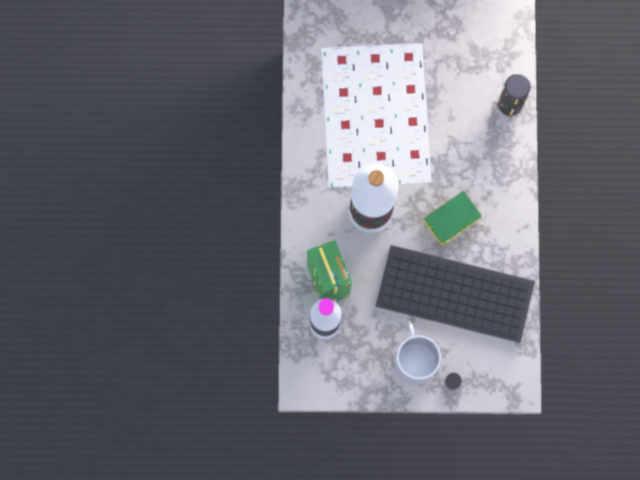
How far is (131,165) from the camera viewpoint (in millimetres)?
4400

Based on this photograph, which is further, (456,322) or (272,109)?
(272,109)

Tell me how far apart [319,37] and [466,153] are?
0.391 m

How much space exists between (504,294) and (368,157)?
15.60 inches

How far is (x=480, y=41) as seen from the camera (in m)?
3.626

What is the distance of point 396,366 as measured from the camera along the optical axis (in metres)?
3.447

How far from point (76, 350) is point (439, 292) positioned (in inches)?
46.32

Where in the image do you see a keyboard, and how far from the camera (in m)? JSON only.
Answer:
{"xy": [455, 293], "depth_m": 3.508}

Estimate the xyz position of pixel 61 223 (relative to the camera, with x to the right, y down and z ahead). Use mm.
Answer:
(-649, -41, 4370)

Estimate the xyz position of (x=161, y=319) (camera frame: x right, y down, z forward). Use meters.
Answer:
(-0.394, 0.198, 4.324)

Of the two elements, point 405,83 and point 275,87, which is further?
point 275,87

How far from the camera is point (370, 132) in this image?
11.765ft

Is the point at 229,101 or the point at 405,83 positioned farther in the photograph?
the point at 229,101

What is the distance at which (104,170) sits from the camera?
4397 mm

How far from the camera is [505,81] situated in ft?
11.400

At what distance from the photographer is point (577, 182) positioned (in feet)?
14.439

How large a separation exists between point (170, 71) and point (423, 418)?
1.092 metres

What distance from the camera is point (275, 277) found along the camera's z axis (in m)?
4.347
